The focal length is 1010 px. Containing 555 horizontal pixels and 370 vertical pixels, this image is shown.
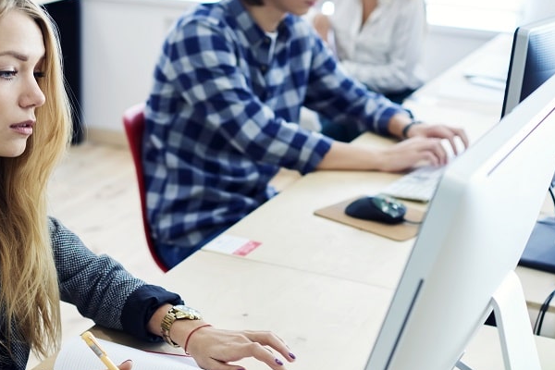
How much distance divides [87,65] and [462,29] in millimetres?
1854

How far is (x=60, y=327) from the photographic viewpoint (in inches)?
61.0

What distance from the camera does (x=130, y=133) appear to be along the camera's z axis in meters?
2.44

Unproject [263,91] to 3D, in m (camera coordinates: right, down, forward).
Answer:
(-0.04, -0.23, 2.53)

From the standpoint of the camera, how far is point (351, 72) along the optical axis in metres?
3.72

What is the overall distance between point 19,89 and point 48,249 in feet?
0.84

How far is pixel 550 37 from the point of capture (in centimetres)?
164

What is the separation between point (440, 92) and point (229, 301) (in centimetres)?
166

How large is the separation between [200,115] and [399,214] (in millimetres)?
561

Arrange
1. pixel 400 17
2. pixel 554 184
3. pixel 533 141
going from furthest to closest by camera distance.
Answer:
pixel 400 17 > pixel 554 184 > pixel 533 141

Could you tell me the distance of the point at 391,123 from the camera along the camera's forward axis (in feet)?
8.80

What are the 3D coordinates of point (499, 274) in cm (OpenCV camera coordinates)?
(22, 9, 101)

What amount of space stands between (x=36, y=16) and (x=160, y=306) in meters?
0.47

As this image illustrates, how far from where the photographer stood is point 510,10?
4.44 meters

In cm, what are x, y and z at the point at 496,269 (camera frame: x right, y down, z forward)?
(21, 8, 98)

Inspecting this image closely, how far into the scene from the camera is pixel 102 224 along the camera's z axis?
4002 mm

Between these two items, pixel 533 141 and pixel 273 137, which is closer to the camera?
pixel 533 141

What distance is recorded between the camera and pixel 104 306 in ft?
5.12

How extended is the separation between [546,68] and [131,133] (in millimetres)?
1115

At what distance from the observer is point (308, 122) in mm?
3345

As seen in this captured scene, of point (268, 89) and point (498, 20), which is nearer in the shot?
point (268, 89)

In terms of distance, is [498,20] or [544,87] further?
[498,20]

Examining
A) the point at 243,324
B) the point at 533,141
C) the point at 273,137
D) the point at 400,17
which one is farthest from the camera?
the point at 400,17
